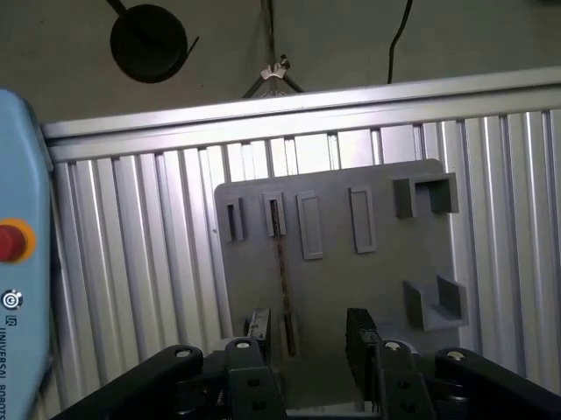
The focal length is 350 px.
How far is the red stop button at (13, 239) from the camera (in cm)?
28.0
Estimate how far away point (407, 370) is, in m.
0.09
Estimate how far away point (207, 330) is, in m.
0.32
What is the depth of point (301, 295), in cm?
31.3
